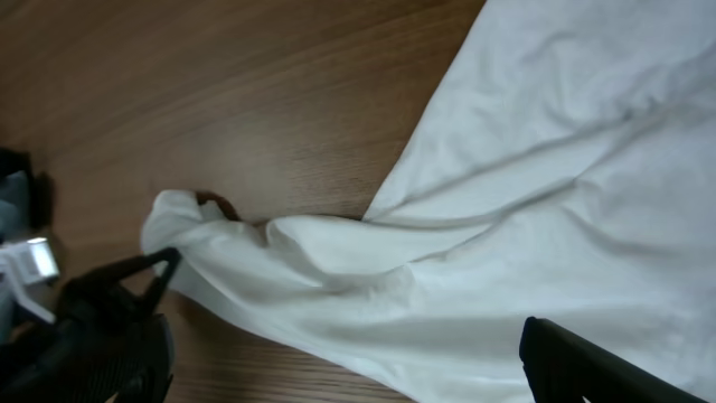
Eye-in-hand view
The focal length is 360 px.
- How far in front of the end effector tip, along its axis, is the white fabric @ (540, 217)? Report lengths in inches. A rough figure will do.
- approximately 6 inches
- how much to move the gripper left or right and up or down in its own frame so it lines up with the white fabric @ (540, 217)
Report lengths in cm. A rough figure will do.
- 13 centimeters right, then 5 centimeters down
